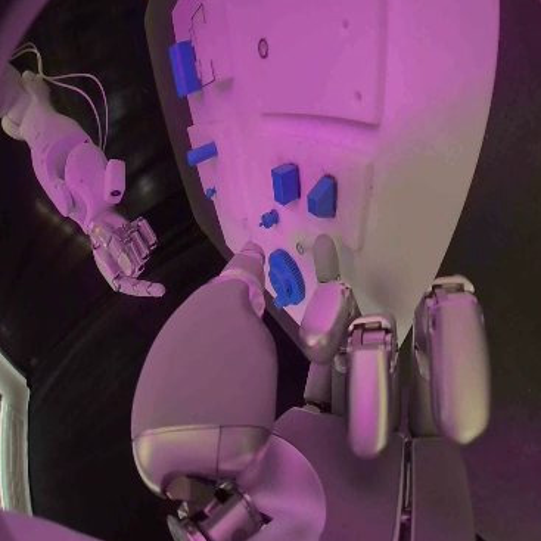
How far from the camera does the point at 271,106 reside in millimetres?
136

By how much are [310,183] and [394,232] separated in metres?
0.064

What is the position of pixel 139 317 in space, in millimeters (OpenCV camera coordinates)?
(-611, 158, 811)

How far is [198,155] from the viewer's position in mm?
233

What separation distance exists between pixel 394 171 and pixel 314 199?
4.8cm

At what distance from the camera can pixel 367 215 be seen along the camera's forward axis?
0.115 meters

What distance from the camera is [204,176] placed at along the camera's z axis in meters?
0.335

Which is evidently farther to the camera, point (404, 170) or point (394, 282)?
point (394, 282)

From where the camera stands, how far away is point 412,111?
2.63 inches

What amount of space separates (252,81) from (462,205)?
0.161 metres

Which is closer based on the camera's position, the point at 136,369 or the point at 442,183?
the point at 442,183

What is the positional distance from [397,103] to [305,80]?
0.056 m

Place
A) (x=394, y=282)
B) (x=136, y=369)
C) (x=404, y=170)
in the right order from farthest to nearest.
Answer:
(x=136, y=369)
(x=394, y=282)
(x=404, y=170)

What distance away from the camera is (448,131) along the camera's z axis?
5.7 centimetres

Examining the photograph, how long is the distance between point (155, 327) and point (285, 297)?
2.434 ft

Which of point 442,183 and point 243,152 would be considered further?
point 243,152

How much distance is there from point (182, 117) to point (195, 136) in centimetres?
18.6

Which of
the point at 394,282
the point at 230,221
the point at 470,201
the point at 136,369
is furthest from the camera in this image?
the point at 136,369

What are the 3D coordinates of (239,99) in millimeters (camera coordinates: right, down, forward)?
(-34, -136, 174)

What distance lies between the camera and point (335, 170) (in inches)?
4.52

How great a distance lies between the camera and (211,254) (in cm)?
99.8

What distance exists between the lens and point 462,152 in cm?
5.5

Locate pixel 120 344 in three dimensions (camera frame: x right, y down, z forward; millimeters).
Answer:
(-678, 240, 732)
